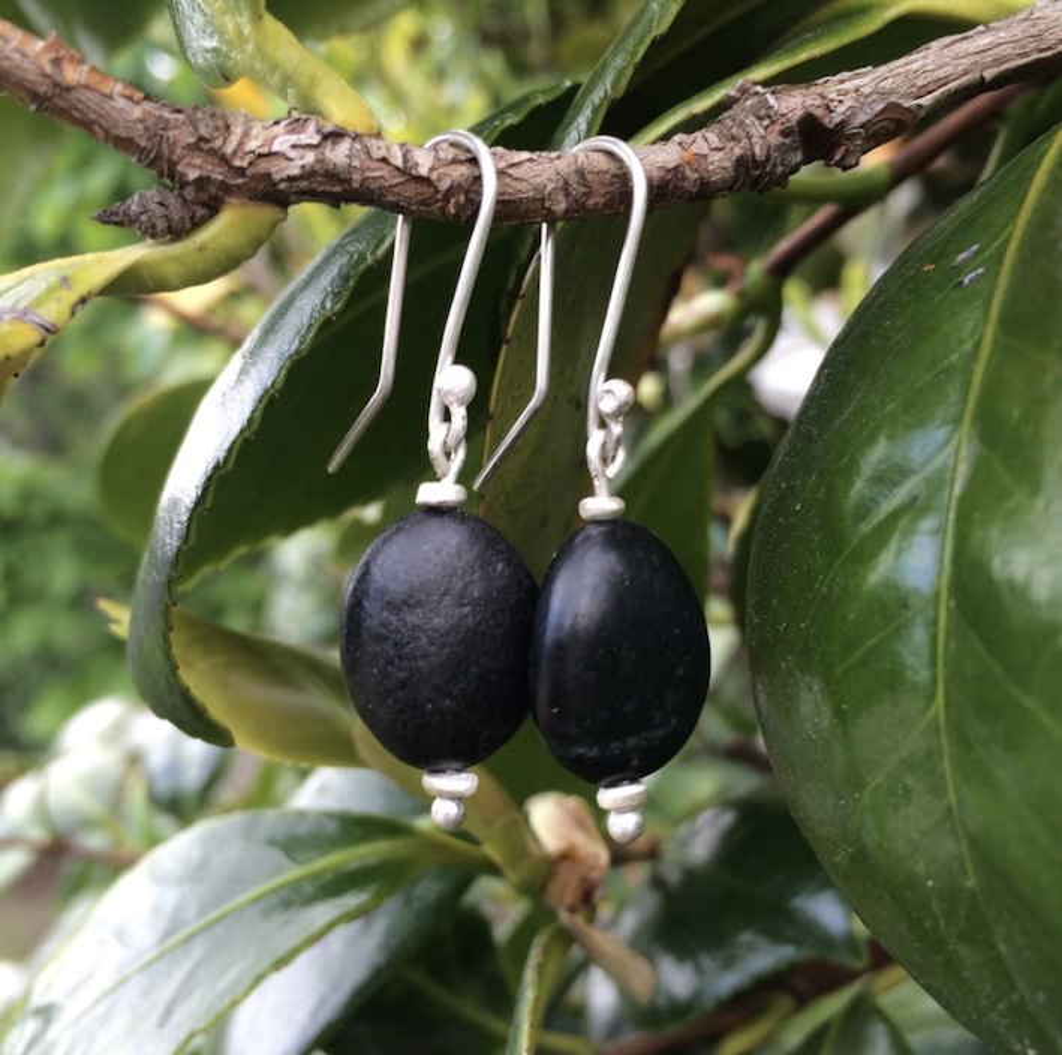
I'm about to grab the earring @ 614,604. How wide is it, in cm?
1.0 cm
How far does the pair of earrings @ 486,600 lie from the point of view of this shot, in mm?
105 mm
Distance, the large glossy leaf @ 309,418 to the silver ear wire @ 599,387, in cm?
3.3 cm
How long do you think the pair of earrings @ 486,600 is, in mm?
45 mm
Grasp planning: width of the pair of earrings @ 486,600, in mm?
21 mm
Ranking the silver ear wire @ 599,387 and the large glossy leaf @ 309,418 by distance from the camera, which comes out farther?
The large glossy leaf
